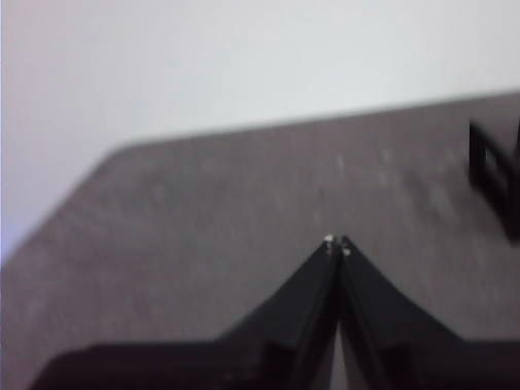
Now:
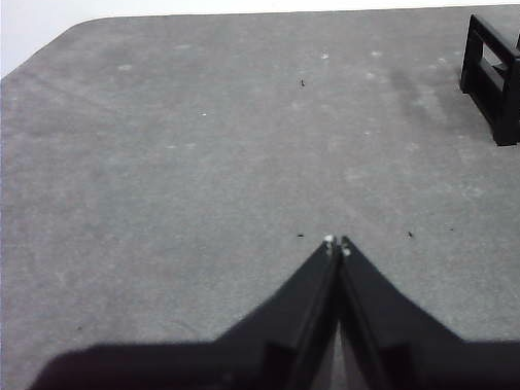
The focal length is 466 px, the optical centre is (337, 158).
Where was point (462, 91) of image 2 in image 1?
[472, 189]
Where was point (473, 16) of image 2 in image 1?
[471, 123]
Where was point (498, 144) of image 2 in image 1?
[510, 240]
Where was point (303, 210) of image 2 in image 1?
hidden
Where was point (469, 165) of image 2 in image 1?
[484, 265]
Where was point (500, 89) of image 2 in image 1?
[505, 189]
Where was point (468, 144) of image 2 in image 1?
[481, 244]
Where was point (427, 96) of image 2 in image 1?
[439, 197]
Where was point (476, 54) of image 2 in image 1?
[479, 156]
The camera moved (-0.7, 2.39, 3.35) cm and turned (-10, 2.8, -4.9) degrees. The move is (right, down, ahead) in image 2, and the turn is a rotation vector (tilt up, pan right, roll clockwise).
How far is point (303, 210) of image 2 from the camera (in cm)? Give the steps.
Same point in image 1: hidden, so can't triangulate
Estimated depth ≈ 33.1 cm
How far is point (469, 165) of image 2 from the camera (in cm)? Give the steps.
Same point in image 1: (484, 265)
Lens distortion: small
Without the rotation = (484, 265) rotated by (10, -2.8, 4.9) degrees = (450, 192)
Parallax in y = 192 - 165 = 27 px
Pixels from centre = 192 - 158 = 34 px
Depth = (focal length · move down - pixels from centre · move ahead) / parallax = (466 · 2.39 - 34 · 3.35) / 27 = (1113.74 - 113.9) / 27 = 999.84 / 27 = 37.0 cm
